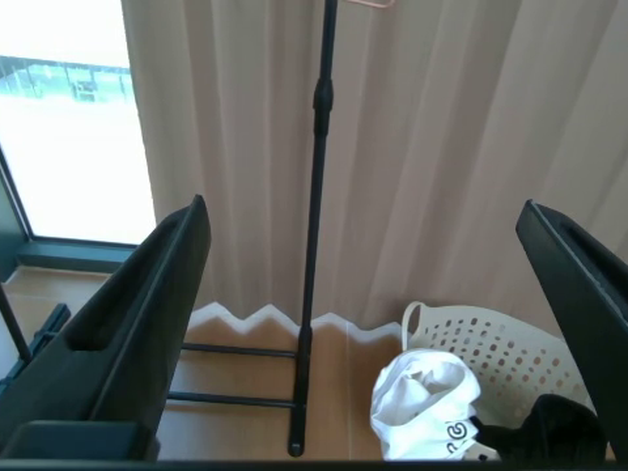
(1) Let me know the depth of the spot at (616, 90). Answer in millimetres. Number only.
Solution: 889
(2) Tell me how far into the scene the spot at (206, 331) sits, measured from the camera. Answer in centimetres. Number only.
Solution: 137.3
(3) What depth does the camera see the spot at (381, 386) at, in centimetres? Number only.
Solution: 87.1
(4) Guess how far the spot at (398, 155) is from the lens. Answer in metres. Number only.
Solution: 1.018
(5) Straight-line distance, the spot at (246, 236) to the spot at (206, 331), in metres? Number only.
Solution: 0.381
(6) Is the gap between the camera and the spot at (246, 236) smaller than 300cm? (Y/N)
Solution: Y
